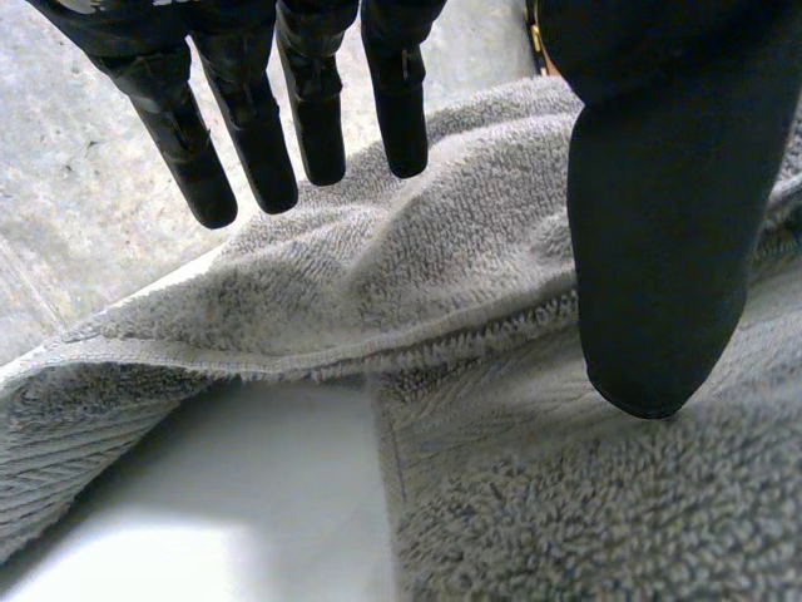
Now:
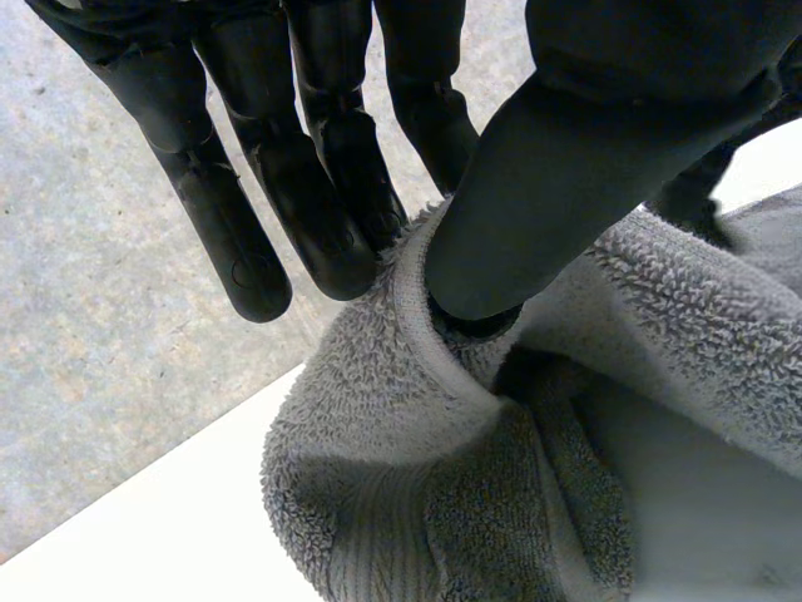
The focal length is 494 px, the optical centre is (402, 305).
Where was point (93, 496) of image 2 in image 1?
out of view
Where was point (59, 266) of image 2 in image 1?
out of view
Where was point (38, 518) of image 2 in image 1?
out of view
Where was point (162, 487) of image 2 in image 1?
out of view
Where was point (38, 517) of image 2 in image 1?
out of view
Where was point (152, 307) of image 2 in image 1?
out of view
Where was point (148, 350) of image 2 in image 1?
out of view
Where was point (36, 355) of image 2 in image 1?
out of view
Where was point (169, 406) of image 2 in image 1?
out of view
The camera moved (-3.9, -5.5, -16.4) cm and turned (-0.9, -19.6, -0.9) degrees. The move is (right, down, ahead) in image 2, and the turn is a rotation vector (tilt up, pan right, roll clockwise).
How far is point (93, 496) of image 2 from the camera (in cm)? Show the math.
Same point in image 1: out of view, so can't triangulate
Depth by eye ≈ 65.7 cm
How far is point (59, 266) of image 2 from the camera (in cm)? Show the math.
Same point in image 1: out of view, so can't triangulate
Depth by eye ≈ 63.5 cm
